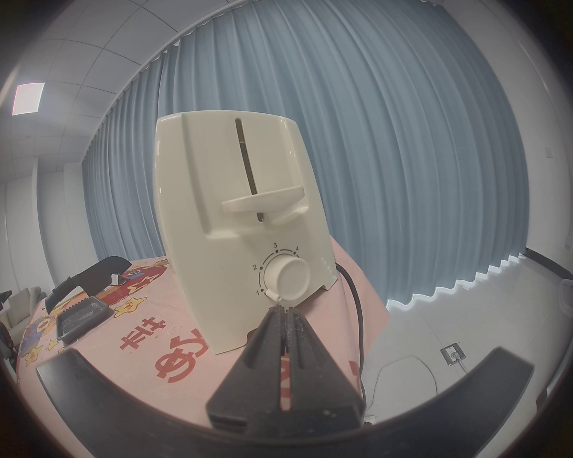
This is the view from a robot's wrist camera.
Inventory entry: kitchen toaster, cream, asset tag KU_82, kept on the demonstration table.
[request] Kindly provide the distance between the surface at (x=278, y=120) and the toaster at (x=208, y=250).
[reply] about 11.3 centimetres
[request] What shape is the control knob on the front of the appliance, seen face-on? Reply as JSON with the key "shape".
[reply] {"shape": "round"}
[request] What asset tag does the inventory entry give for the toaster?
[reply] KU_82
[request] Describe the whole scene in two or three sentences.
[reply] A cream-coloured toaster with a lever and a numbered knob stands on a table covered by a pink patterned cloth, with dark objects lying to its left. Behind it hangs a long blue-grey curtain, and a pale floor is visible to the right. Dark gripper fingers reach in from the bottom of the view.
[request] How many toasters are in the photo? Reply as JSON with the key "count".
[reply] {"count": 1}
